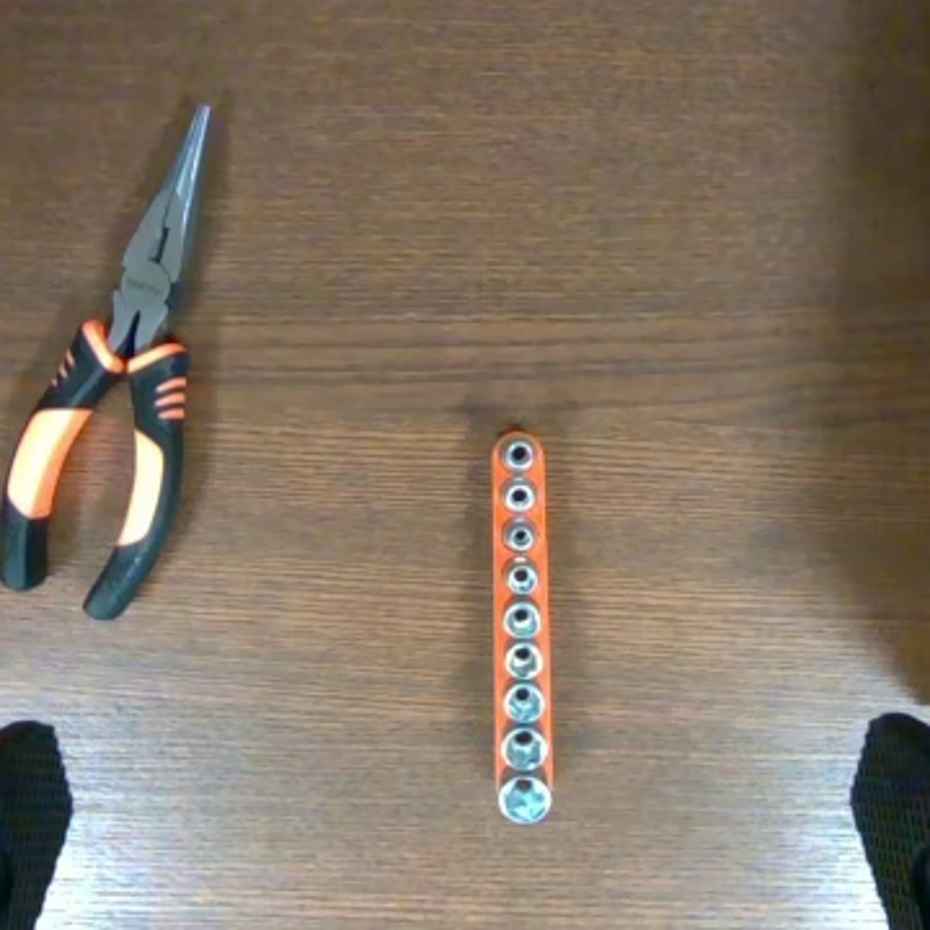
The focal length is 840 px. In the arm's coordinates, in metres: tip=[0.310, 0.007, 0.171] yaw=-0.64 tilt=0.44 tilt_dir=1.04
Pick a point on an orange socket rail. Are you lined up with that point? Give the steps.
Orange socket rail: pixel (520, 621)
Where the gripper would land: (491, 560)
Offset right in the picture ≈ 0.009 m
Offset up in the picture ≈ -0.018 m
Picture right, in the arm's axes = (cos(yaw), sin(yaw)) = (cos(-0.64), sin(-0.64)) = (0.802, -0.597)
Picture up, in the arm's axes = (-sin(yaw), cos(yaw)) = (0.597, 0.802)
Move = offset right × picture right + offset up × picture up = 0.009 × (0.802, -0.597) + (-0.018) × (0.597, 0.802) = (-0.004, -0.020) m
Target = tip + move = (0.310, 0.007) + (-0.004, -0.020) = (0.306, -0.013) m
Distance to move = √((-0.004)² + (-0.020)²) = 0.02040 m
Lined up (within 0.02 m)? 0.02040 ≥ 0.02, so no
